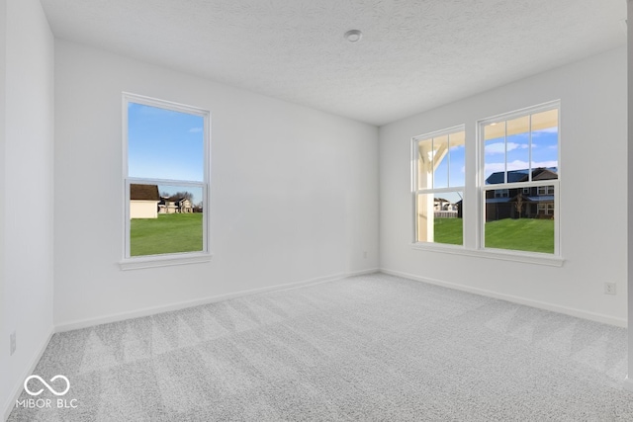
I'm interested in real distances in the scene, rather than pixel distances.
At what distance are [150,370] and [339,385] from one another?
1.33 metres

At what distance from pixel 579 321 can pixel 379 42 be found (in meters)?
3.42

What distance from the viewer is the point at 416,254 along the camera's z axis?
479cm

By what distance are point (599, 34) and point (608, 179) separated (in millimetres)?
1356

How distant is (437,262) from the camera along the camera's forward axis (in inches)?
176

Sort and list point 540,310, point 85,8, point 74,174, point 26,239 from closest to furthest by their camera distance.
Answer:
point 26,239
point 85,8
point 74,174
point 540,310

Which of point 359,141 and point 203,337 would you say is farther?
point 359,141

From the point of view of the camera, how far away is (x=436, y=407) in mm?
1678

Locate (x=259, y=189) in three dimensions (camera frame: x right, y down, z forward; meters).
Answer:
(-0.78, -0.30, 4.03)

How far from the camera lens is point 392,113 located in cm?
475

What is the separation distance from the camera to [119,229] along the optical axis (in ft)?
9.84

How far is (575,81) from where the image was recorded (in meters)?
3.13

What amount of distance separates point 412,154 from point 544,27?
2487mm

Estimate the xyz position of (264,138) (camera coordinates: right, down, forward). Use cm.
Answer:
(-72, -100, 408)

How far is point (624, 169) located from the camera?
9.23 feet

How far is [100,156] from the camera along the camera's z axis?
2.92 m

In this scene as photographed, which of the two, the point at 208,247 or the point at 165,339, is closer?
the point at 165,339

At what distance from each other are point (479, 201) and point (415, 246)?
1212 millimetres

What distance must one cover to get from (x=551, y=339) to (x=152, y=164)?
429 cm

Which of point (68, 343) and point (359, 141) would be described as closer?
point (68, 343)

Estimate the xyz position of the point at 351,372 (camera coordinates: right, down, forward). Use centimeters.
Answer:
(25, 113, 205)

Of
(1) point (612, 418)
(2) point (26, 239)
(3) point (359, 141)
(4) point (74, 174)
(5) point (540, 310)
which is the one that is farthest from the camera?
(3) point (359, 141)

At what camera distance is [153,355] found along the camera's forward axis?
2293 mm
